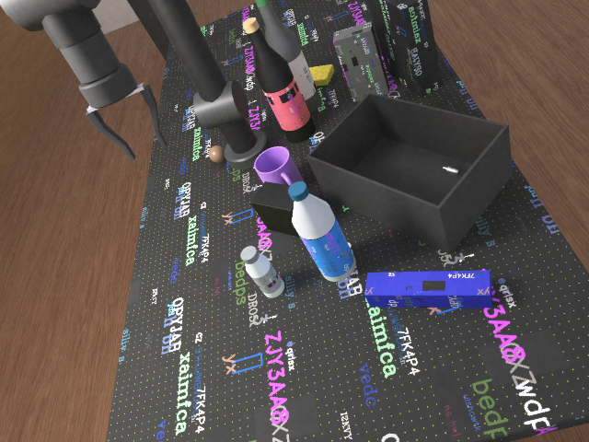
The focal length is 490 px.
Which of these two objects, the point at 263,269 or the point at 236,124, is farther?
the point at 236,124

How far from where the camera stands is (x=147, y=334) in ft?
3.175

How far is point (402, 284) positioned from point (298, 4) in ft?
4.063

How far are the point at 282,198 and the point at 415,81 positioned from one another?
0.429 m

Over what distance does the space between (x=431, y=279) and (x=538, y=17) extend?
2.122 m

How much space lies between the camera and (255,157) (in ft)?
3.823

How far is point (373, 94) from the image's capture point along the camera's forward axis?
99.3 centimetres

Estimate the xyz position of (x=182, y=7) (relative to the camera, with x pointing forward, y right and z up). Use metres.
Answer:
(0.961, -0.219, 0.418)

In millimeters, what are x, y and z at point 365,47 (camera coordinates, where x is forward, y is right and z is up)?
(1087, 158, 385)

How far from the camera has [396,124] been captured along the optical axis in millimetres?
1012

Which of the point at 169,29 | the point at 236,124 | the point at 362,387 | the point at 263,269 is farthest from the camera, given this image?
the point at 236,124

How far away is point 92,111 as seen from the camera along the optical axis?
0.738m

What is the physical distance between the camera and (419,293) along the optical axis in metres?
0.762

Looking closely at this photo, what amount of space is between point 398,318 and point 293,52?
662mm

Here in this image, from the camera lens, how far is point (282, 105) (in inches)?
43.37

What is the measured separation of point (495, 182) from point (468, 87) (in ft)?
5.011

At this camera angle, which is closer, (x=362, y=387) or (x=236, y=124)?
(x=362, y=387)

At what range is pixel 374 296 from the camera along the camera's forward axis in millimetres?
794

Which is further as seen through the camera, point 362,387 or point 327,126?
point 327,126

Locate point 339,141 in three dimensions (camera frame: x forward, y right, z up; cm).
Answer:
(98.6, 9.0, 16.0)

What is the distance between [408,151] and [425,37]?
0.242 metres

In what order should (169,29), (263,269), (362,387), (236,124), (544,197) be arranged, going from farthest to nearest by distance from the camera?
(544,197) > (236,124) > (169,29) > (263,269) > (362,387)

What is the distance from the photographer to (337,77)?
51.18 inches
